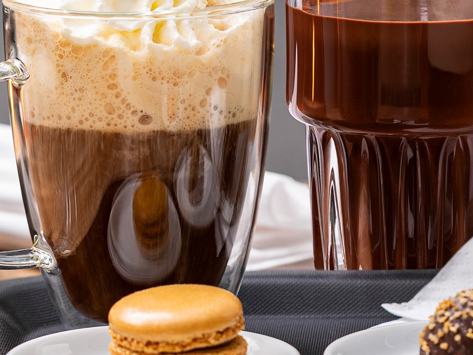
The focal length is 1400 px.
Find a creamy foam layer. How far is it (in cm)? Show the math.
Location: (140, 77)
Edge pixels: (27, 81), (258, 77)
Size in the image = sqrt((258 - 27)^2 + (81 - 77)^2) = 231 px
Real size: about 7.3 cm
Distance from the camera = focal length * real size / size in the image = 1400 * 7.3 / 231 = 44.2 cm
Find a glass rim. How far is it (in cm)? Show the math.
Location: (164, 15)
Edge pixels: (7, 7), (272, 3)
Size in the image = sqrt((272 - 7)^2 + (7 - 3)^2) = 265 px
Real size: about 8.3 cm
Distance from the camera = focal length * real size / size in the image = 1400 * 8.3 / 265 = 43.8 cm
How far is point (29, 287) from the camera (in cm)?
49.4
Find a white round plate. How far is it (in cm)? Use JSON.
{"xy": [376, 352], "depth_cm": 42.6}
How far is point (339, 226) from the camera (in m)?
0.513
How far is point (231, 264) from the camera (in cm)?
48.1
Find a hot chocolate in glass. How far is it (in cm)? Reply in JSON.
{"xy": [126, 108], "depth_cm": 43.8}
